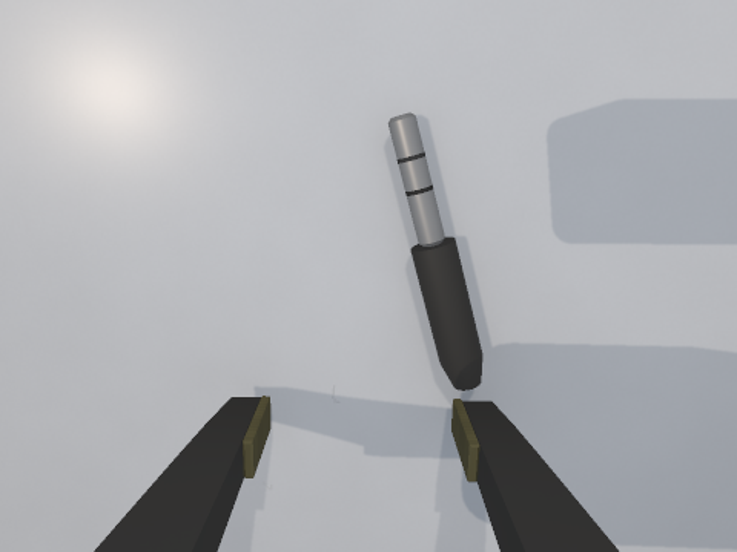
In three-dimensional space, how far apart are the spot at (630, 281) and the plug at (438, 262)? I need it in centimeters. Just about 5.0 centimeters.
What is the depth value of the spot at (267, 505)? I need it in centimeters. Approximately 15.2 centimeters.
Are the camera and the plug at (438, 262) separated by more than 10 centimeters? Yes.
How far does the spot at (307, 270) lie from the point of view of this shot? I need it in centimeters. About 13.4 centimeters.
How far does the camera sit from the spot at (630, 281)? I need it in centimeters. Around 13.3 centimeters.
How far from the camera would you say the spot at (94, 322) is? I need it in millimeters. The camera is 139 millimeters from the spot at (94, 322).
